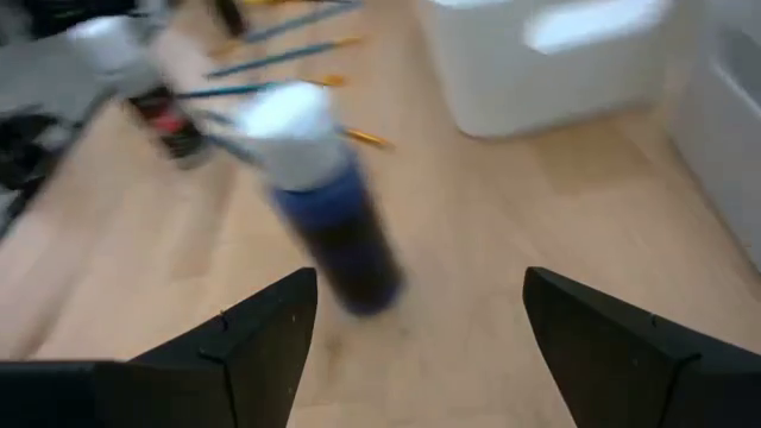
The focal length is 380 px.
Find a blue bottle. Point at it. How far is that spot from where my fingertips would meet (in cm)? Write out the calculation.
Where the fingertips would meet: pixel (419, 280), depth ≈ 10.9 cm
Blue bottle: pixel (294, 143), depth ≈ 11.8 cm
Ahead = object depth − fingertip depth = 11.8 − 10.9 = 0.9 cm
Right of the fingertips ≈ -3.8 cm
Down from the fingertips ≈ -4.1 cm
Distance = √(ahead² + right² + down²) = √(0.9² + (-3.8)² + (-4.1)²) = 5.7 cm
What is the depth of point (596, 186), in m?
0.175
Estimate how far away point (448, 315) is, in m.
0.152
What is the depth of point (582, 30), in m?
0.180
